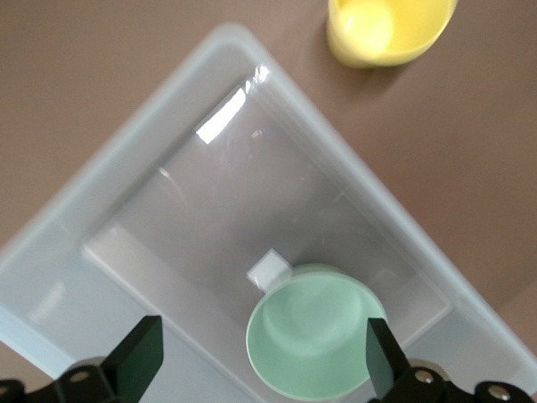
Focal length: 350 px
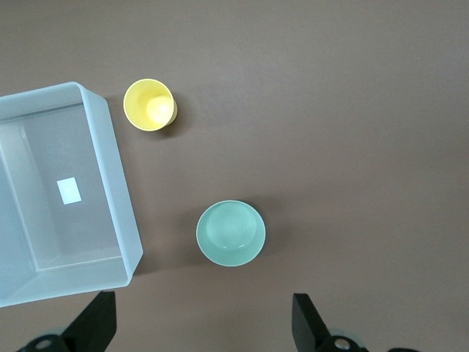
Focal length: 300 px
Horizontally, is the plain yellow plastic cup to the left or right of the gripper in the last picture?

left

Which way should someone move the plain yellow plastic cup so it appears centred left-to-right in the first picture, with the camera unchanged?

left

